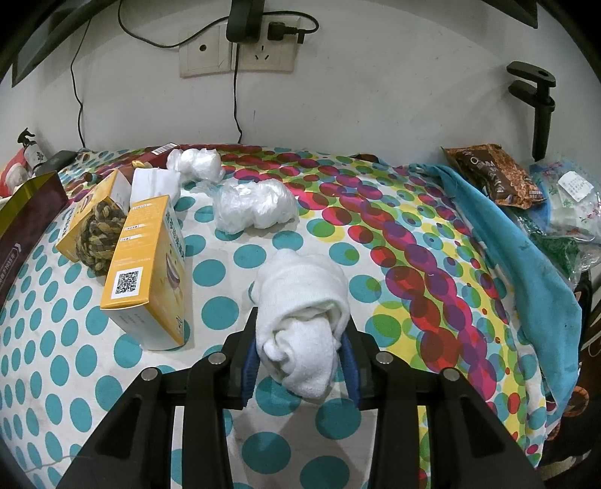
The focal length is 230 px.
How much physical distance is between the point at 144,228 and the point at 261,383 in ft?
0.360

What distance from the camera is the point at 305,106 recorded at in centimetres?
27.1

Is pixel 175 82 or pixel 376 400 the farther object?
pixel 175 82

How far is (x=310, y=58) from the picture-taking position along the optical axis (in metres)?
0.217

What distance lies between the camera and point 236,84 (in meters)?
0.248

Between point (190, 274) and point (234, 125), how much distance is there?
25.4 centimetres

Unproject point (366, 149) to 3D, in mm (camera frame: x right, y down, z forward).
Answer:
(98, -158, 309)

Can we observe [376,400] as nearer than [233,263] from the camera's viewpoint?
Yes

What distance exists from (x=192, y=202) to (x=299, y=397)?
199mm

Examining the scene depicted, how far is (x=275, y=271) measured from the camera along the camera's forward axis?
0.109 m

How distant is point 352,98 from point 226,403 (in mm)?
337

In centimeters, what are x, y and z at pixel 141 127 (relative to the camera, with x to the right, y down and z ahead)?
(-28.3, -22.8, 29.1)

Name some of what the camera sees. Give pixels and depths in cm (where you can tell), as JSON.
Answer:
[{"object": "dotted tablecloth", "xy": [424, 433]}, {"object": "yellow box", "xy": [151, 271], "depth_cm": 9.4}, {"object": "rolled white sock", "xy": [301, 319], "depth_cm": 8.7}]

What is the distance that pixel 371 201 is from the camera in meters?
0.239

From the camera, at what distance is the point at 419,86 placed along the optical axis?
0.220m

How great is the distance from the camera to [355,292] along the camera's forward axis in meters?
0.158

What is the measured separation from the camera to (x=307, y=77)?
9.40 inches

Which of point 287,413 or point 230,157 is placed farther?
point 230,157
